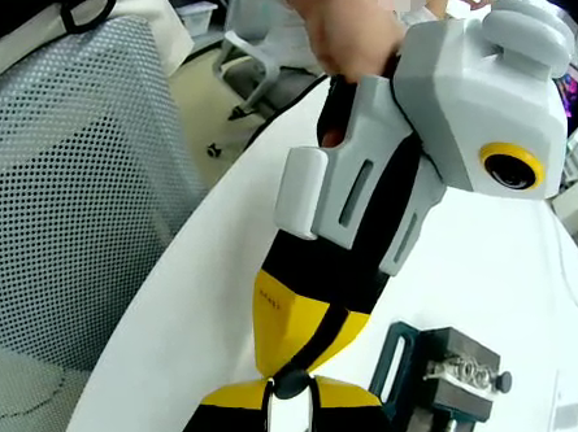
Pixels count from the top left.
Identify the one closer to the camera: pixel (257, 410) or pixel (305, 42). Pixel (257, 410)
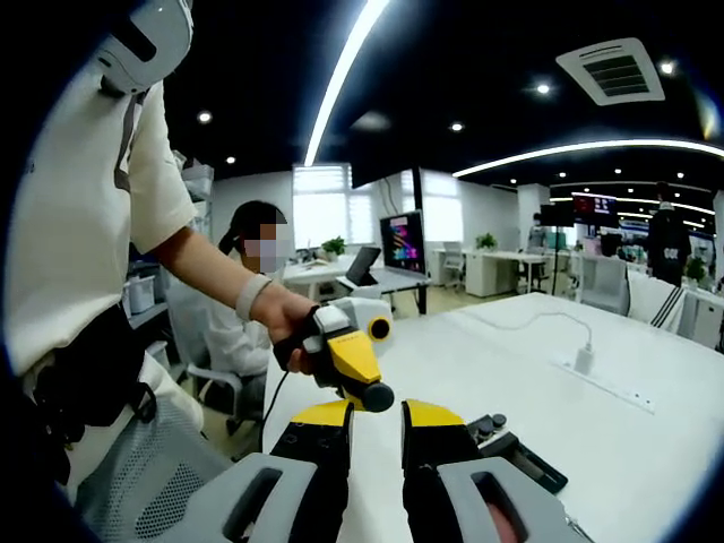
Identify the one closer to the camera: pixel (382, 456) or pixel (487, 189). Pixel (382, 456)
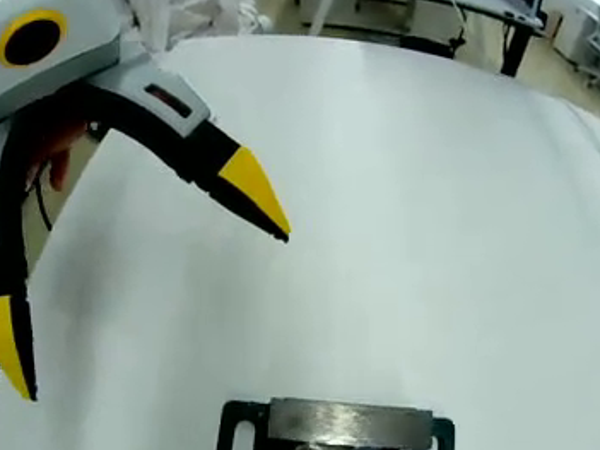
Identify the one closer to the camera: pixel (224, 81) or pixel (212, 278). Pixel (212, 278)
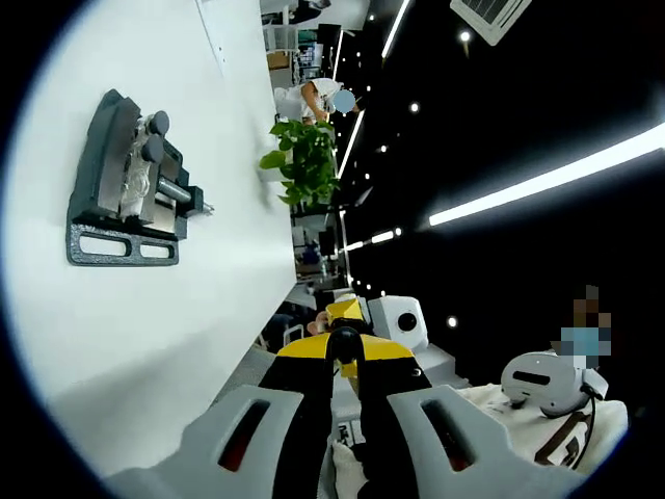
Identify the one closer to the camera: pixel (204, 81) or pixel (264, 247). Pixel (204, 81)
